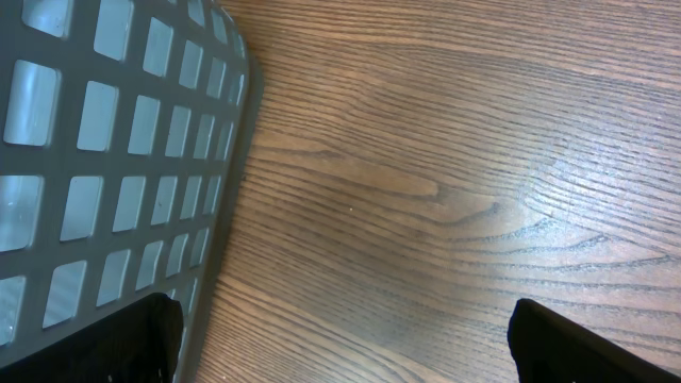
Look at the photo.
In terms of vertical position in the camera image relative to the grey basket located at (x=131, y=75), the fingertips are further down.
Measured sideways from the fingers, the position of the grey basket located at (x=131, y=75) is 3 in left.
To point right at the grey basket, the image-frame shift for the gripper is up.
